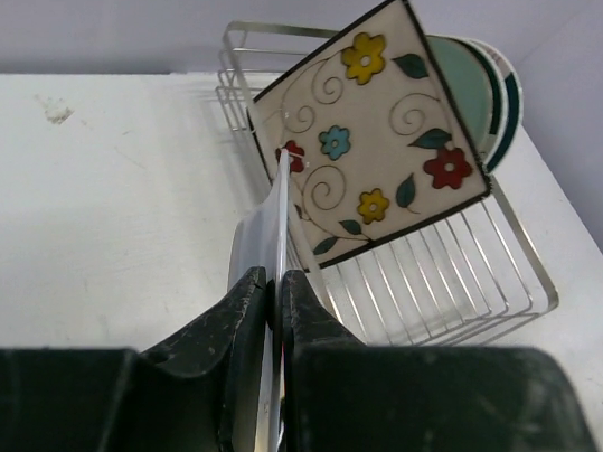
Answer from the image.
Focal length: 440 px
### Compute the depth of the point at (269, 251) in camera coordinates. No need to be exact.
Approx. 16cm

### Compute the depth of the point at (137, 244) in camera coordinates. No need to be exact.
Approx. 43cm

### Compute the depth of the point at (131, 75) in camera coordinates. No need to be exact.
Approx. 52cm

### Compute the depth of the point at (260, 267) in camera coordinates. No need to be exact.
Approx. 14cm

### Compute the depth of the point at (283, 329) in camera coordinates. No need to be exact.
Approx. 9cm

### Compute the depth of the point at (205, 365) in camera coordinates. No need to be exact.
Approx. 7cm

